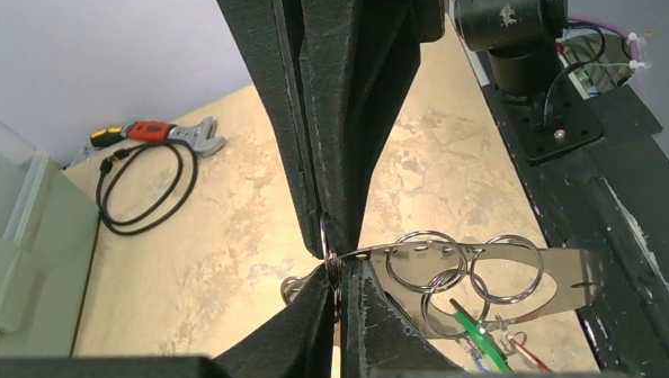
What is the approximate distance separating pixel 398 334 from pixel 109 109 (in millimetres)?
867

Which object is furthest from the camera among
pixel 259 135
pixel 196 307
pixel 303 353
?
pixel 259 135

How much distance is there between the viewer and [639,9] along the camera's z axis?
477 mm

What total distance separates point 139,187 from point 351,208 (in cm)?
64.8

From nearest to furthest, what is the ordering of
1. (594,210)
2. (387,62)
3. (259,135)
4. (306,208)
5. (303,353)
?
1. (303,353)
2. (306,208)
3. (387,62)
4. (594,210)
5. (259,135)

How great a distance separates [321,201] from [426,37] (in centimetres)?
7.3

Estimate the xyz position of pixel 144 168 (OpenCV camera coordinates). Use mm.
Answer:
(-280, -31, 740)

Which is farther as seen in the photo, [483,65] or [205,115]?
[205,115]

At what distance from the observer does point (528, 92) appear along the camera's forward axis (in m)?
0.447

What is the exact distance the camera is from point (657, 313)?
31.3cm

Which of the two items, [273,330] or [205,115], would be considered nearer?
[273,330]

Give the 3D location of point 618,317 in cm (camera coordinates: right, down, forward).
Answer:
(20.1, 9.1, 32.4)

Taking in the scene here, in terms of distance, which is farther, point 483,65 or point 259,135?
point 259,135

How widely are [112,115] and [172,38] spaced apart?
0.655 feet

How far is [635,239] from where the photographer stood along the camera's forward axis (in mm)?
348

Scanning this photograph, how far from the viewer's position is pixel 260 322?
47.2 centimetres

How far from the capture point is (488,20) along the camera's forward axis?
383mm

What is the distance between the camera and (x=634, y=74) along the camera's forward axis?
0.431m

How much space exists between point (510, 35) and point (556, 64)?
0.081m

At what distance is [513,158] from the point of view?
44.7 cm

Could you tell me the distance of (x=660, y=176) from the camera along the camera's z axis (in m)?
0.365

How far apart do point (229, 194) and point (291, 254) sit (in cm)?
15.0

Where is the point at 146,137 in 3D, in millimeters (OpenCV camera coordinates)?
(-288, -79, 770)
